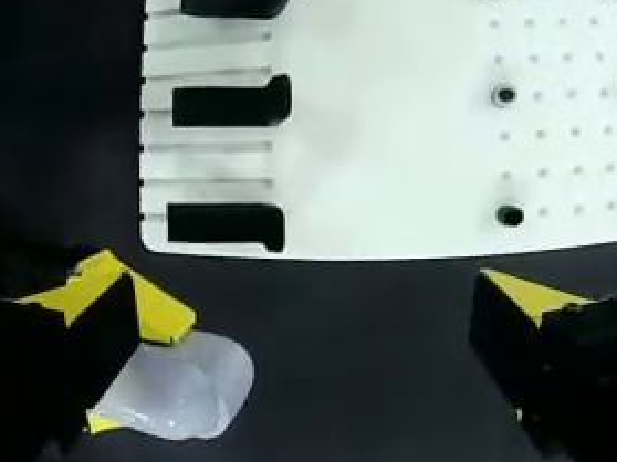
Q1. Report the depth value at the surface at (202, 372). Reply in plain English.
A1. The camera is 0.121 metres from the surface at (202, 372).

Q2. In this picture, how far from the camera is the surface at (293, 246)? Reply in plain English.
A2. Close to 0.245 metres.

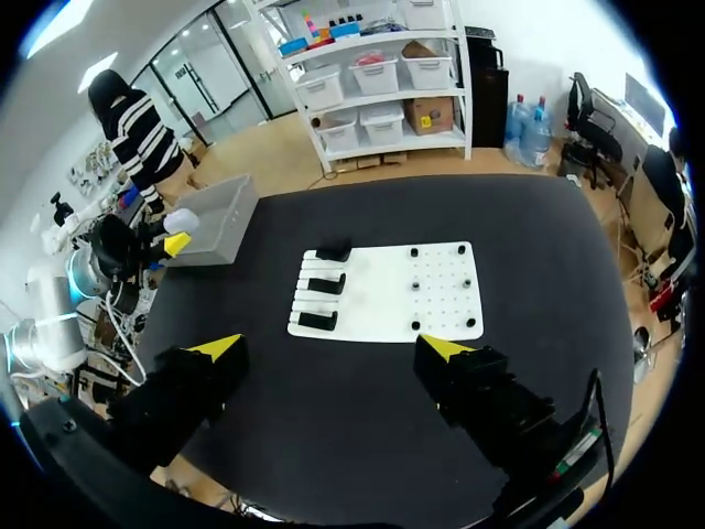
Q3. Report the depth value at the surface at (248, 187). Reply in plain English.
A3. The camera is 0.542 metres from the surface at (248, 187).

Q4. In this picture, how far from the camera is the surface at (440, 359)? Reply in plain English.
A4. Close to 0.077 metres.

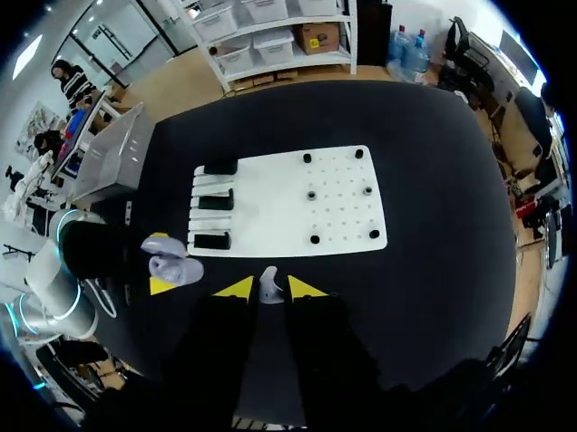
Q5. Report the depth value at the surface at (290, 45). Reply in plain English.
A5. The camera is 1.012 metres from the surface at (290, 45).

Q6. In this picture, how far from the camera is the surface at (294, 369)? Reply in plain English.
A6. Close to 0.213 metres.

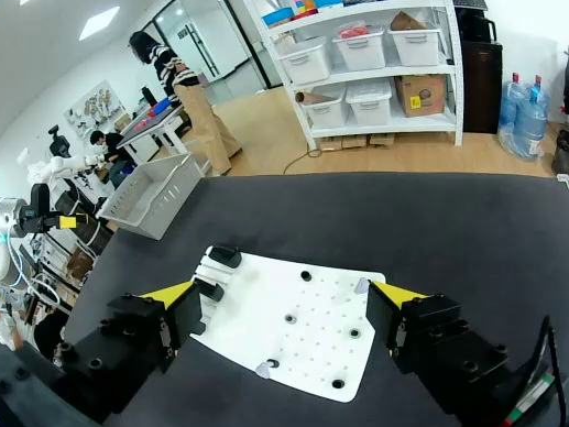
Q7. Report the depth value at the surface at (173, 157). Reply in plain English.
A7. The camera is 0.602 metres from the surface at (173, 157).

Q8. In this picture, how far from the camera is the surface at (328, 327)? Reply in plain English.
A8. Close to 0.242 metres.

